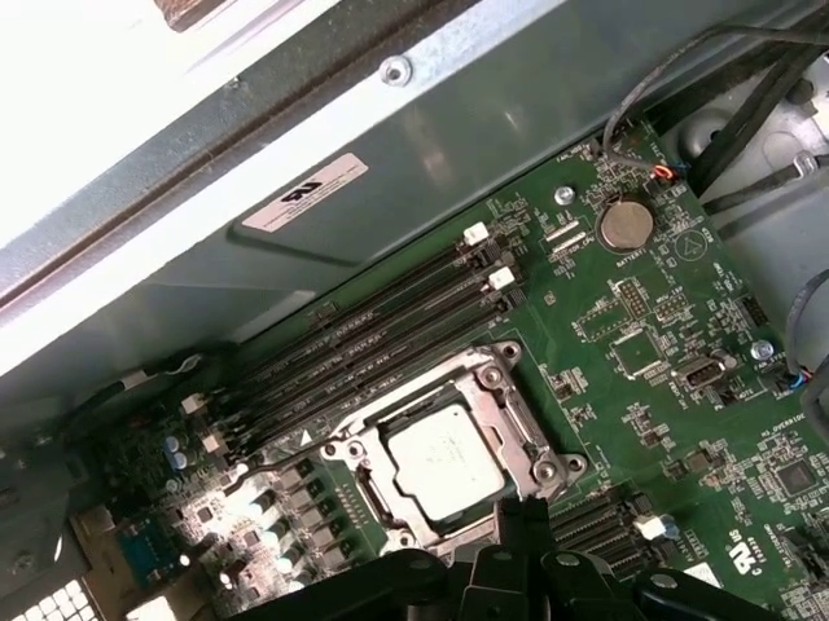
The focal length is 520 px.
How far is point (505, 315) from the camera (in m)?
0.220
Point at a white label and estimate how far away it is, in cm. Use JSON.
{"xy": [286, 207], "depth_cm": 12.0}
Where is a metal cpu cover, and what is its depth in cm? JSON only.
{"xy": [454, 440], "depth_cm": 21.9}
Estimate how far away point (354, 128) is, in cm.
7.8
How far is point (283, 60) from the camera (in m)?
0.077
